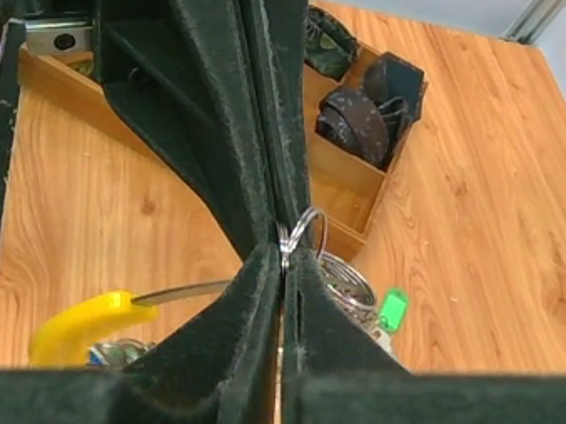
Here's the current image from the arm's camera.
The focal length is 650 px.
What's the camera depth reading for the spot at pixel (453, 267) in metres?
0.656 meters.

Give me the direct distance from the spot at pixel (538, 257) to the spot at pixel (152, 146). Give it in metres.
0.617 meters.

Please tell me the depth of the spot at pixel (69, 176) as seen from the camera. Give it in metres.
0.563 meters.

